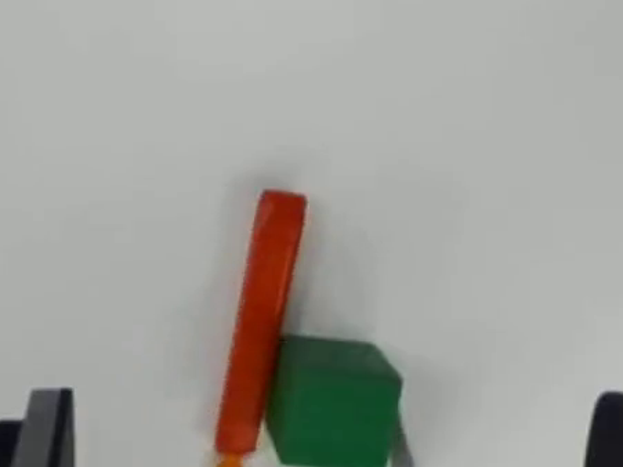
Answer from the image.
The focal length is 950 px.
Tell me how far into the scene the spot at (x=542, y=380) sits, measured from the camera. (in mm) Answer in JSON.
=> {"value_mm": 501}
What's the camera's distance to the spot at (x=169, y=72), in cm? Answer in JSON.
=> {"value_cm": 43.5}
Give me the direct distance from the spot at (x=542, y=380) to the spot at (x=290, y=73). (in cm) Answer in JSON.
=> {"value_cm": 20.1}
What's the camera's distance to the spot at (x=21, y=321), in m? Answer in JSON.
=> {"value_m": 0.448}
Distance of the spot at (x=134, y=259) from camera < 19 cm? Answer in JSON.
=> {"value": false}
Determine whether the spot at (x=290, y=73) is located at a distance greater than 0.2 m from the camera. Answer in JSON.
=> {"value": true}
